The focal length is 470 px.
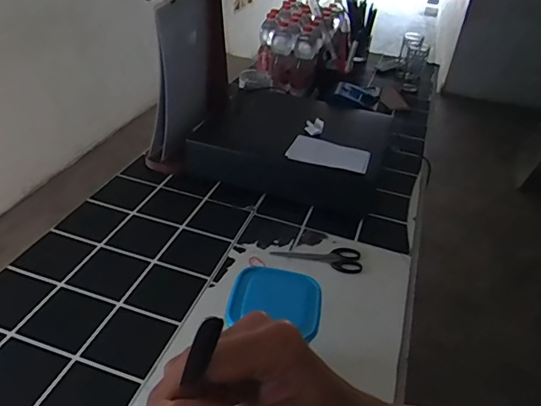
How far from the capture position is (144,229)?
819 mm

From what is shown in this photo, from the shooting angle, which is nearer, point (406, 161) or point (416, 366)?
point (406, 161)

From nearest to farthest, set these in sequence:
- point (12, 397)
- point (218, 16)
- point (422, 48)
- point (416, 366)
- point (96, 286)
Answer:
point (12, 397), point (96, 286), point (218, 16), point (422, 48), point (416, 366)

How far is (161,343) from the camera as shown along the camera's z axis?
639mm

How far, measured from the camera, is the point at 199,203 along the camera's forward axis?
0.901m

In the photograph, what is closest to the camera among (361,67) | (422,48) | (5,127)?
(422,48)

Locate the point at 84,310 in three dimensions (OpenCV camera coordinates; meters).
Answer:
(-0.265, 0.153, 0.667)

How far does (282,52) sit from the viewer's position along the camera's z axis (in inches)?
50.27

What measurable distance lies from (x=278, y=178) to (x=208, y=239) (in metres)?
0.191

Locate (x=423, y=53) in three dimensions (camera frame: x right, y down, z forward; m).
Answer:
(0.453, -0.442, 1.392)

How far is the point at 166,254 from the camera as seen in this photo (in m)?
0.783

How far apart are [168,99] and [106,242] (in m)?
0.291

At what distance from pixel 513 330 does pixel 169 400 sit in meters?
1.899

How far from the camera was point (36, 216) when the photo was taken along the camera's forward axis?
7.424 feet

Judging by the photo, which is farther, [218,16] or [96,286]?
[218,16]

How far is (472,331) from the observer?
184.3cm

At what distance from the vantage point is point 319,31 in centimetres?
125.4

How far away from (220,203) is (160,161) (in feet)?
0.519

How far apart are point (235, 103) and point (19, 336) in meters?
0.708

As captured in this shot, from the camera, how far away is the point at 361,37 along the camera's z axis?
1.589 meters

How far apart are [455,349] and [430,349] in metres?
0.101

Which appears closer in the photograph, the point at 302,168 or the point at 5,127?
the point at 302,168

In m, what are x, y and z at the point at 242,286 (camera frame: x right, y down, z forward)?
(-0.031, 0.093, 0.520)
